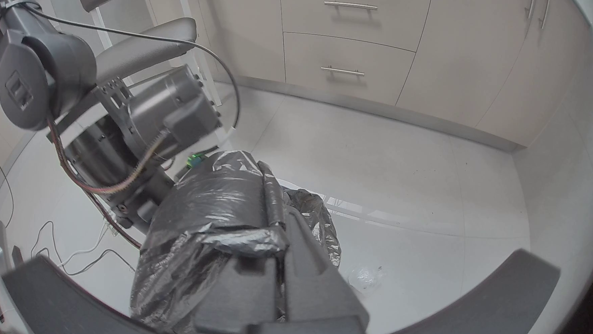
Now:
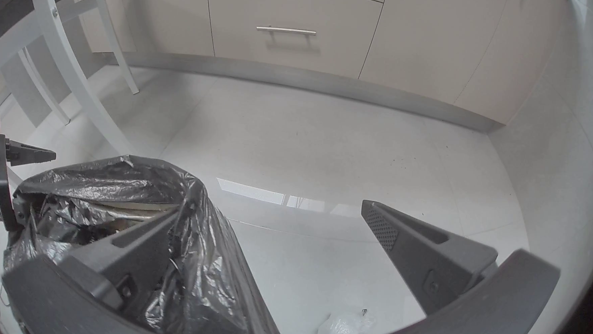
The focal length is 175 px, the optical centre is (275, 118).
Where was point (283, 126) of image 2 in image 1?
[336, 139]
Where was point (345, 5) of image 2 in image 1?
[387, 54]
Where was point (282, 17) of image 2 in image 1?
[340, 60]
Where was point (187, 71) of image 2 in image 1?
[258, 89]
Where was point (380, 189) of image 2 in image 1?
[402, 192]
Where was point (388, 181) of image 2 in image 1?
[409, 186]
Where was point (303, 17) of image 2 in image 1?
[356, 61]
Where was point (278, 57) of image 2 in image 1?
[335, 87]
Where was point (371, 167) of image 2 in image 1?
[398, 175]
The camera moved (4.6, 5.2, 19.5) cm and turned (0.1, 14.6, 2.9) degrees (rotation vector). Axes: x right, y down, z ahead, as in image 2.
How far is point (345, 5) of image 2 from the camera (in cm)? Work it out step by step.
Same point in image 1: (387, 54)
Lens distortion: too large to triangulate
Depth by eye ~ 35.5 cm
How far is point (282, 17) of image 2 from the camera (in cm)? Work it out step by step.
Same point in image 1: (340, 60)
Lens distortion: too large to triangulate
Depth by eye ~ 41.0 cm
